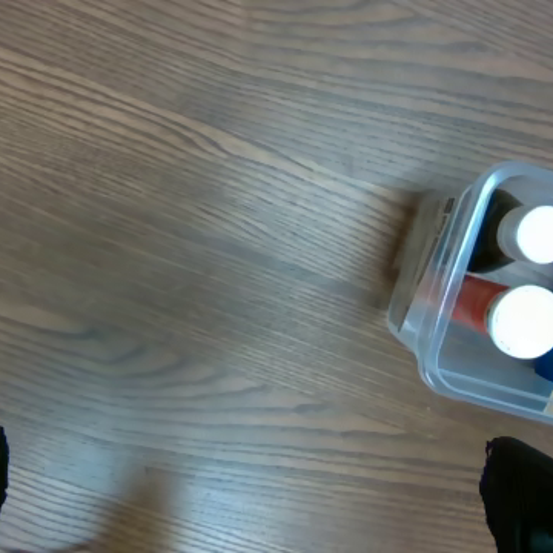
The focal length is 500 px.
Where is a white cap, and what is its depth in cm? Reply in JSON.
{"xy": [526, 315], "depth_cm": 22.7}
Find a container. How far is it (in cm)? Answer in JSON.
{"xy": [423, 294], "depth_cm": 28.4}
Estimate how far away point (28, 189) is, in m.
0.341
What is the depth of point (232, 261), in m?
0.357
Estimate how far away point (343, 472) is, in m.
0.385
